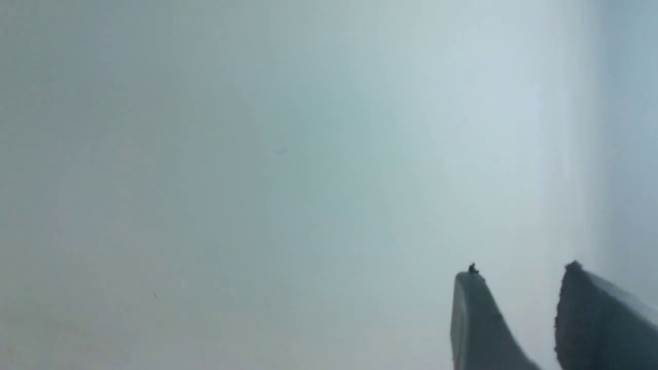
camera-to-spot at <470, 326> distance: 3.5 inches
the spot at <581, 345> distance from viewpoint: 3.9 inches
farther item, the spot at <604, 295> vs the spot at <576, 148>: the spot at <576, 148>
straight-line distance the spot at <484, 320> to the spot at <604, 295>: 1.0 inches
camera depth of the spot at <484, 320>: 3.5 inches
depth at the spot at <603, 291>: 3.8 inches
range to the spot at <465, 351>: 3.3 inches
